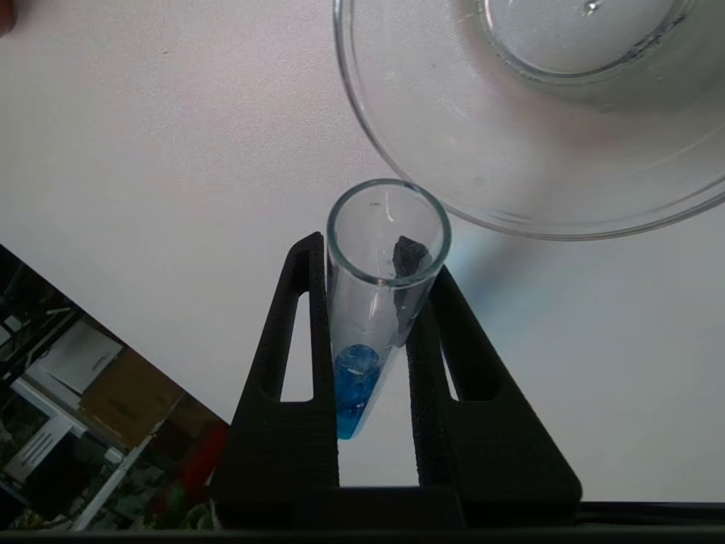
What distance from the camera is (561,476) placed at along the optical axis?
71 mm

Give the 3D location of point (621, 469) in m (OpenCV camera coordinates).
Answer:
(0.121, 0.093, 0.239)

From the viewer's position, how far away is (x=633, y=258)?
162mm

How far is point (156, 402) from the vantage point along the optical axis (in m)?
2.275

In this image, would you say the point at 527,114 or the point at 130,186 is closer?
the point at 527,114

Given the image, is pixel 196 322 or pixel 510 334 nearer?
pixel 510 334

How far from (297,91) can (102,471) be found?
297.0 cm

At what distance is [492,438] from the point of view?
7.6 cm

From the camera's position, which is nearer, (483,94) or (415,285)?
(415,285)

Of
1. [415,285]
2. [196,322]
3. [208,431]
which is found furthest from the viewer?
[208,431]

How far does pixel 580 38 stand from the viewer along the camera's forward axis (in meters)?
0.126

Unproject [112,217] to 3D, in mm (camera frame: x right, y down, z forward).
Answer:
(-154, -33, 286)

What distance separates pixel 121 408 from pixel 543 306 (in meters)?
2.405

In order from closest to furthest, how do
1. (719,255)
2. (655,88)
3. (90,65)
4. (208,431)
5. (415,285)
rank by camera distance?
(415,285) → (655,88) → (719,255) → (90,65) → (208,431)

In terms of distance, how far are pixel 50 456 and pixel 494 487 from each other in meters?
3.017

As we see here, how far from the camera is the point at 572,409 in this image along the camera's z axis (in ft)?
0.735

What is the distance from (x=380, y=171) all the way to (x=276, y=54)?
0.179 feet

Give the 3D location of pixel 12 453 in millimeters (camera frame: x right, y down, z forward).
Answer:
(-1719, 893, 2243)

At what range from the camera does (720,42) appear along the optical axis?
0.116m

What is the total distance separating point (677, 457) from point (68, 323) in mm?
2595

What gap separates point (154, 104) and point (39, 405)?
2.801 m

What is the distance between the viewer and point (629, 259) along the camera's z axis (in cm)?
16.3

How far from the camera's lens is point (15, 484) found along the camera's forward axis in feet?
7.217
